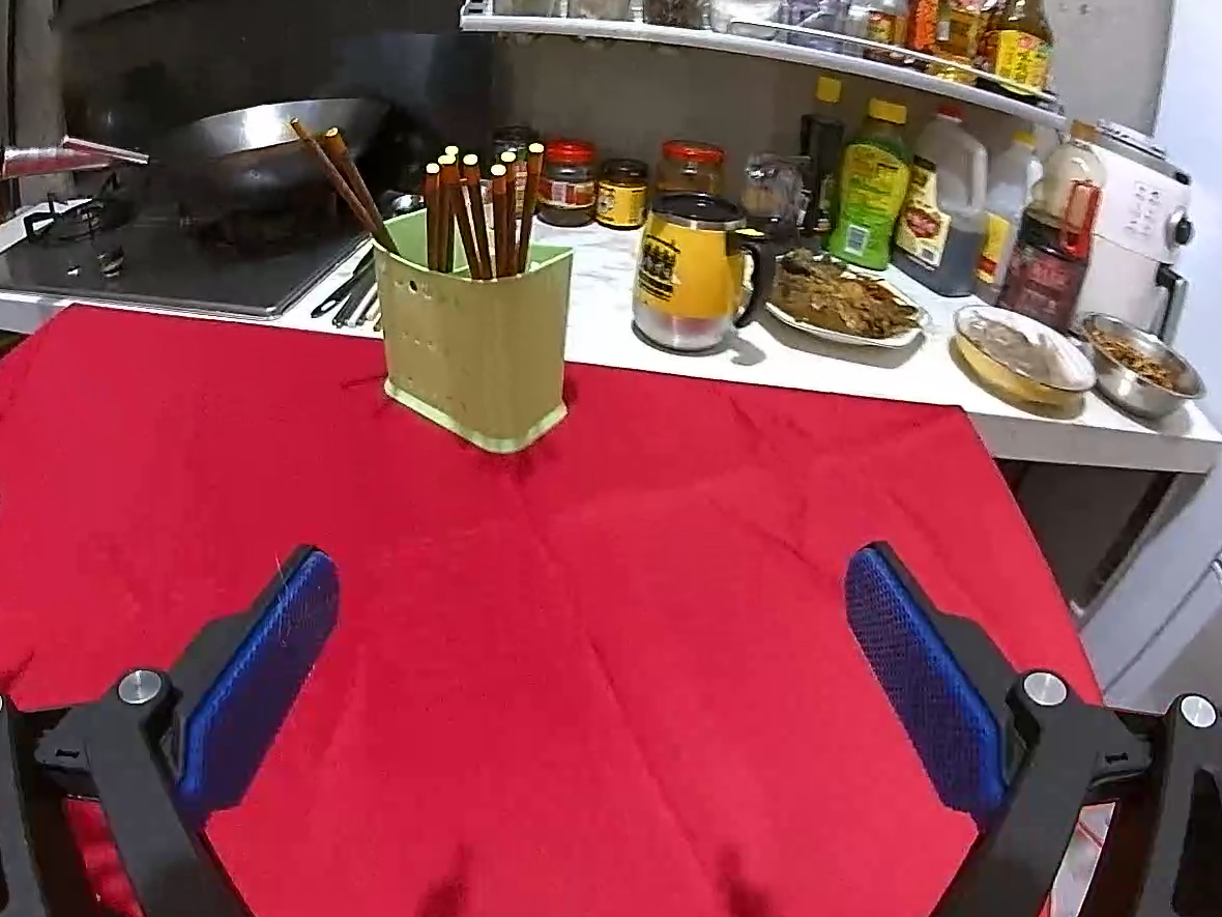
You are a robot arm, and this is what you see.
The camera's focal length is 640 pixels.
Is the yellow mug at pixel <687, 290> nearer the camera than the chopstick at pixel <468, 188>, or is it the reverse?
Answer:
the chopstick
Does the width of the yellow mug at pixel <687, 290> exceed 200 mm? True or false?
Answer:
false
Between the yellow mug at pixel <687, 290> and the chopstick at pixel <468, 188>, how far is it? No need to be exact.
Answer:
270 mm
